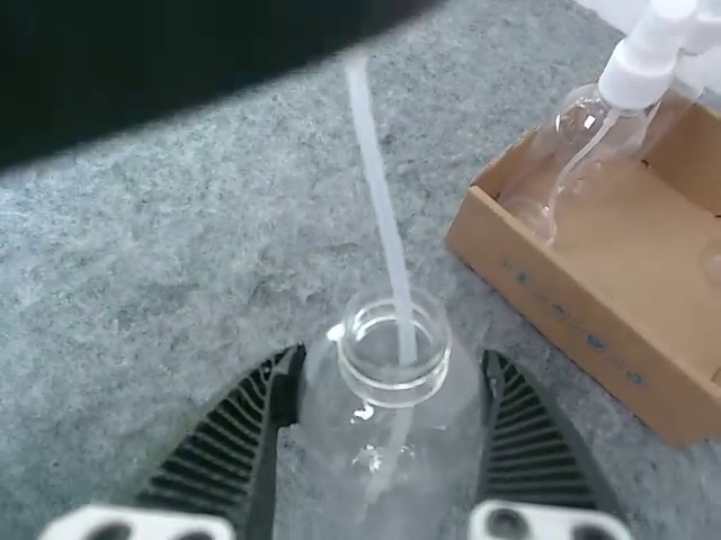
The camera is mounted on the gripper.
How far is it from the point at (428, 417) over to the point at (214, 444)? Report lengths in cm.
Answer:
Around 4.3 cm
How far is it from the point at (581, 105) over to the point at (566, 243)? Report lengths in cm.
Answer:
Around 9.8 cm
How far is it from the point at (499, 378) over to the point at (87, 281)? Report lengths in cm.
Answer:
Around 22.3 cm
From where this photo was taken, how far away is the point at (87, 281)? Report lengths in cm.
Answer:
Around 25.6 cm
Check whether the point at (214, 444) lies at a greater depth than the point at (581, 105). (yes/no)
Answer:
No
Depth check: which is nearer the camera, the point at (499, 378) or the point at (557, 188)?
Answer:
The point at (499, 378)
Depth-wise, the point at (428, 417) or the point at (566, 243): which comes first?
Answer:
The point at (428, 417)
